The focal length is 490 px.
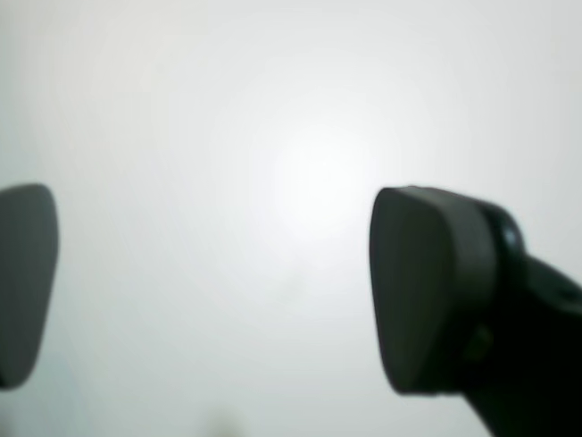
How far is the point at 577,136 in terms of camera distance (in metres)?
0.271

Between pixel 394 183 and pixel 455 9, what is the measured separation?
0.390 feet

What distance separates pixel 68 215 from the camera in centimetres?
22.6

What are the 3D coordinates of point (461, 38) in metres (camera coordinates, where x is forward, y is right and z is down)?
(0.290, 0.092, -0.098)

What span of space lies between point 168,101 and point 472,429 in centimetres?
21.1

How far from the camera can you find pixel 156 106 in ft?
0.834

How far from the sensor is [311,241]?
0.233m

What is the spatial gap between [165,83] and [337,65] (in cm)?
9.4

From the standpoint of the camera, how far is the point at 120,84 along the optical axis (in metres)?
0.257

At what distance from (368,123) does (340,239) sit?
0.066m

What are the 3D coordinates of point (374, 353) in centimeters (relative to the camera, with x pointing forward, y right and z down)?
(21.6, 3.5, 5.9)

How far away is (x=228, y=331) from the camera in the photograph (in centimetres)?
21.3

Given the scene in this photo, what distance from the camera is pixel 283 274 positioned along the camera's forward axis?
22.6 centimetres

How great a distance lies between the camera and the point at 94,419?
0.191 m

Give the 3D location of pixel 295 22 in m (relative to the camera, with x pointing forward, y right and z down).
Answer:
(0.284, 0.001, -0.110)

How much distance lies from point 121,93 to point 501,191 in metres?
0.199

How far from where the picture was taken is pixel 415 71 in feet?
0.912

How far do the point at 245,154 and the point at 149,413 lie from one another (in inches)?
5.20
